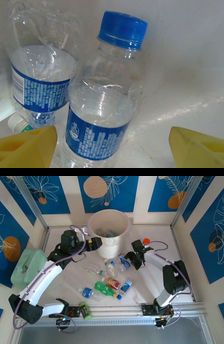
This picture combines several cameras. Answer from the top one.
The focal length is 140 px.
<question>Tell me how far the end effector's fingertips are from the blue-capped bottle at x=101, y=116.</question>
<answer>Around 1.4 centimeters, I'd say.</answer>
